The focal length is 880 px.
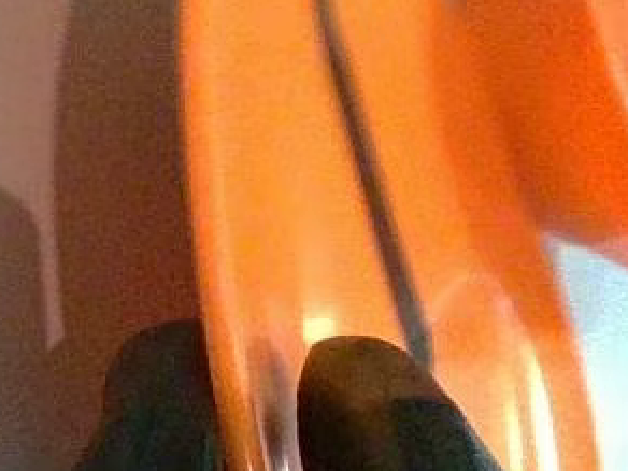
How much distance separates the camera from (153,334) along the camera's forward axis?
0.091 meters

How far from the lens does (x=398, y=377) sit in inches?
3.32

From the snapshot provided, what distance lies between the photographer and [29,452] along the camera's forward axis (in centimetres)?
9.4

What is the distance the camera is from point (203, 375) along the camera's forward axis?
8.2 cm

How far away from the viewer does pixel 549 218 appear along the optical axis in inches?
10.32

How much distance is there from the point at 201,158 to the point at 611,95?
0.559 ft

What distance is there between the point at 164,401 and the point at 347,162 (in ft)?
0.344

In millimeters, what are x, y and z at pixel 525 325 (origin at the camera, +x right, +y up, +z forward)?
(55, -24, 237)

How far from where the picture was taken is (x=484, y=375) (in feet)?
0.678

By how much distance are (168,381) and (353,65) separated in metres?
0.123

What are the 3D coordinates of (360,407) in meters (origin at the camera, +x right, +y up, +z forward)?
(0.004, -0.015, 0.079)

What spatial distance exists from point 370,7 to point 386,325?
0.255ft

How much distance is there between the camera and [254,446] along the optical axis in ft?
0.255

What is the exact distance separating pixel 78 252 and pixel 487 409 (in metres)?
0.119

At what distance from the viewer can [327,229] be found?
0.160 meters

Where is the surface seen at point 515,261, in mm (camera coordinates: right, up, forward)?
(53, -7, 244)

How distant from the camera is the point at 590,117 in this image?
0.241m
